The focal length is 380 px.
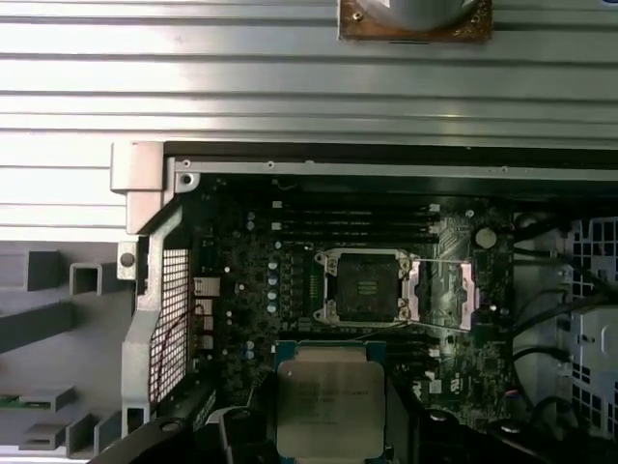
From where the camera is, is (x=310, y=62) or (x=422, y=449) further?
(x=310, y=62)

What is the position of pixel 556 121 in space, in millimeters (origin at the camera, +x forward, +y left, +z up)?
(396, -260, 121)

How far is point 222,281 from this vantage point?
0.367m

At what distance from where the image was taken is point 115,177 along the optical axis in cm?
22.8

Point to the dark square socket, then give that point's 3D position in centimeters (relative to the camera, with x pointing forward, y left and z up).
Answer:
[366,284], at (37.1, -5.7, -4.6)

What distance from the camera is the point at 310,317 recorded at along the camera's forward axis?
0.372 meters

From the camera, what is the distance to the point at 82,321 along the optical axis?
15.30 inches

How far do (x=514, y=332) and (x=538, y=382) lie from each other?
8.1 centimetres

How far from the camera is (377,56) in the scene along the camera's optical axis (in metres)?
0.399

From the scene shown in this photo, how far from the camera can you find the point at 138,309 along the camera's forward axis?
0.238m

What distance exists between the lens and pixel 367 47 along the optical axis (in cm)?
39.9

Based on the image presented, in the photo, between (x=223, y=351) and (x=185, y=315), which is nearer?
(x=185, y=315)

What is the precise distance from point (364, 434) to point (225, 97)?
0.351 metres

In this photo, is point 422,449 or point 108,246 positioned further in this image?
point 108,246

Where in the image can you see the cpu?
[330, 398]

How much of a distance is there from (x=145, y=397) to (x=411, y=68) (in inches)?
15.04

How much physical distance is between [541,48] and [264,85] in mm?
294

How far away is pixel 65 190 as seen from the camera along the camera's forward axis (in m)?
0.397

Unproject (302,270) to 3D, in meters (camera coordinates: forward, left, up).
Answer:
(0.370, 0.005, -0.032)
